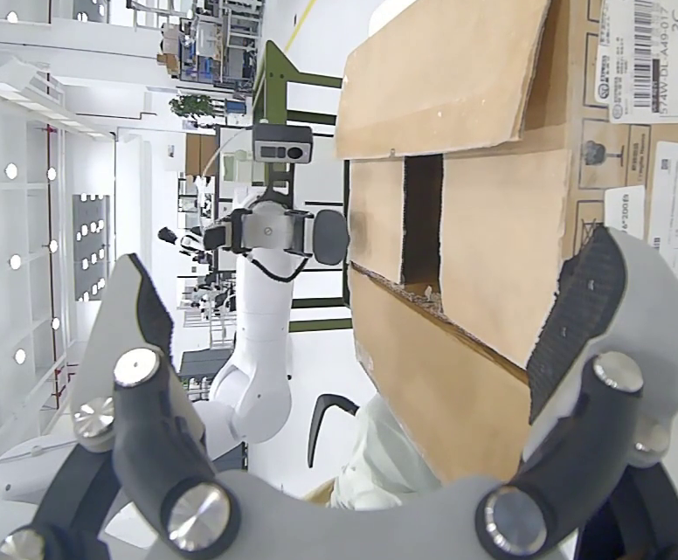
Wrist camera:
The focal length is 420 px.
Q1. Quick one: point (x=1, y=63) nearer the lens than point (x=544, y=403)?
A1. no

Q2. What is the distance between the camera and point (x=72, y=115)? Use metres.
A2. 6.33 m from the camera.

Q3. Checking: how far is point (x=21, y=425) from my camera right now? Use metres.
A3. 6.51 m, roughly.

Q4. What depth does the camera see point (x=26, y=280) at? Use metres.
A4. I'd say 6.63 m.

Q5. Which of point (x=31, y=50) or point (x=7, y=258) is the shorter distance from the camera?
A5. Point (x=31, y=50) is closest.

